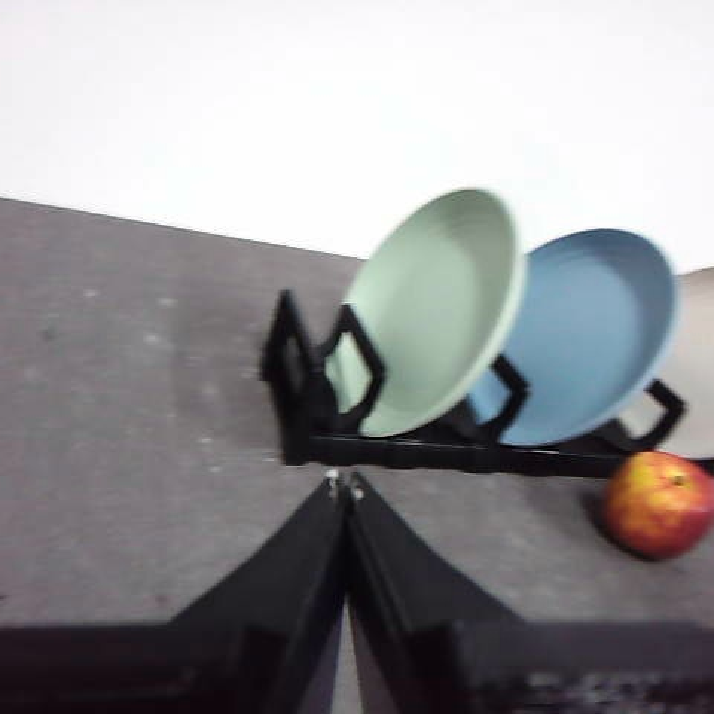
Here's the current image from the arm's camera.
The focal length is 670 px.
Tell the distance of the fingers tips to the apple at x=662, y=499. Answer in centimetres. Approximately 40.4 centimetres.
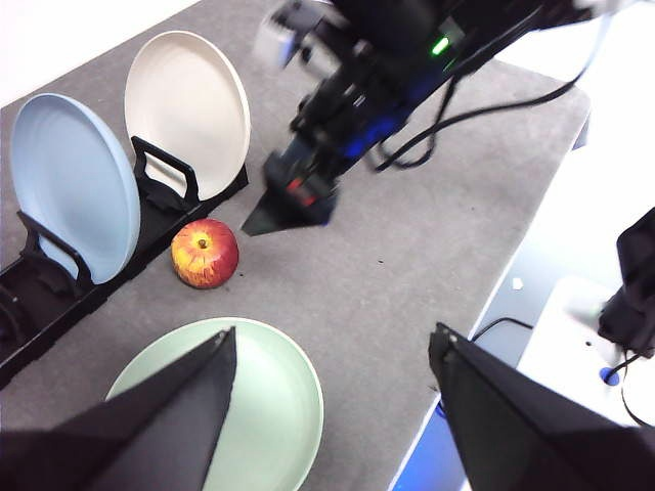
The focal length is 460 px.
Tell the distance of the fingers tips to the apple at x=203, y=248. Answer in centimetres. Approximately 39.2 centimetres.
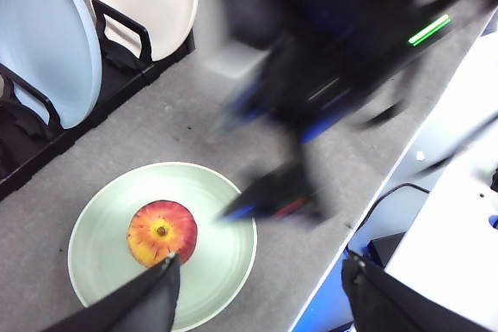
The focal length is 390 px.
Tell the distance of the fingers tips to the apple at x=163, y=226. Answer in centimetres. Approximately 28.3 centimetres.
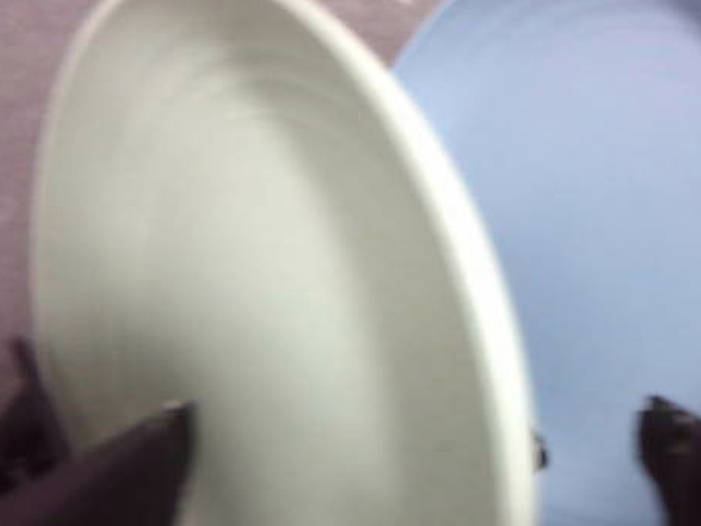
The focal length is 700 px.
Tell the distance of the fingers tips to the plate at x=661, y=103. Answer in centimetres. Approximately 15.3 centimetres.
